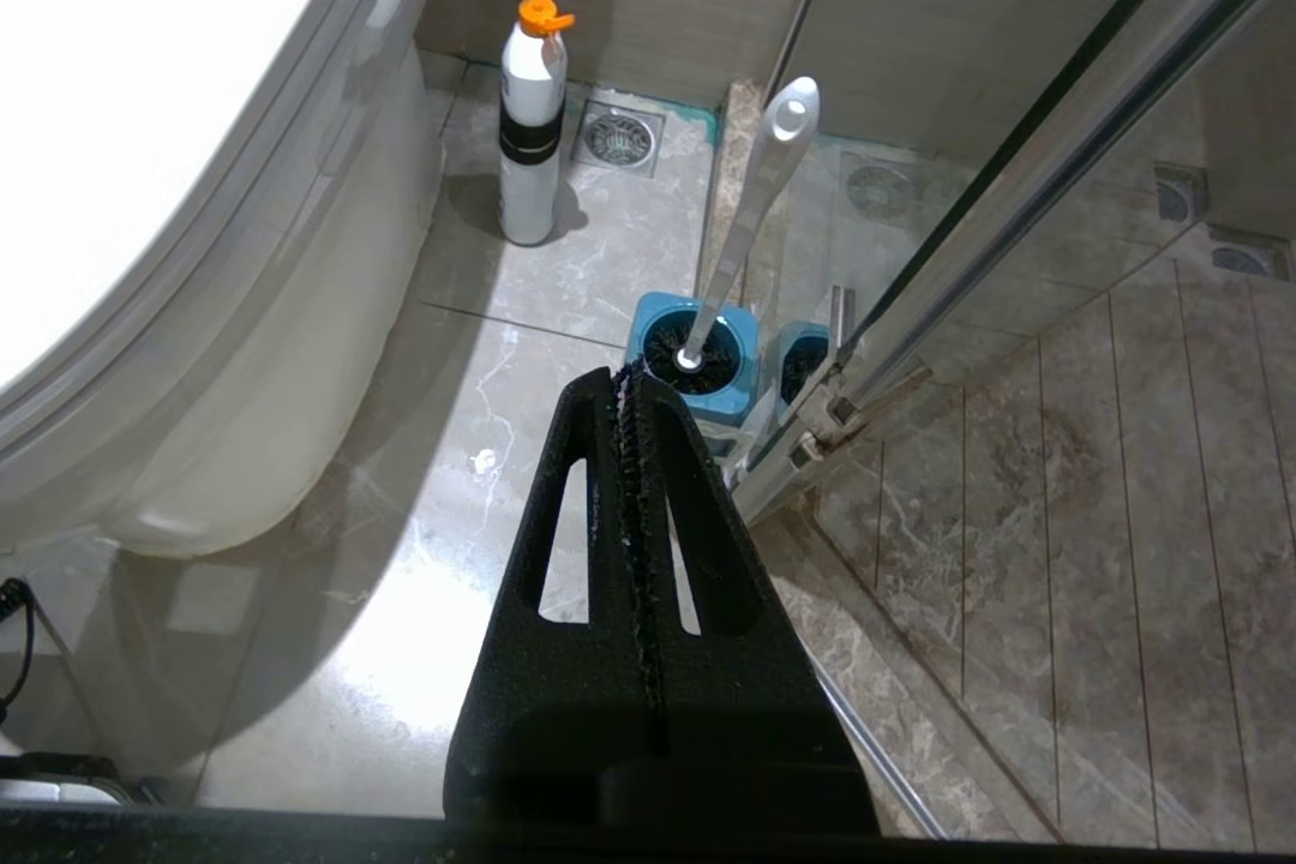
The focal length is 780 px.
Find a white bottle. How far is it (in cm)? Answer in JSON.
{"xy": [534, 61], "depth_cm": 64.8}
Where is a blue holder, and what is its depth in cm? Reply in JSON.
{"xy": [721, 406], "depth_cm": 59.9}
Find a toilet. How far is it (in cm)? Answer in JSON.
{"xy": [102, 199], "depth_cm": 32.4}
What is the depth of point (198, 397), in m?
0.427
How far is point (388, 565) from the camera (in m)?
0.704
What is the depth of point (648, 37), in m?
0.876
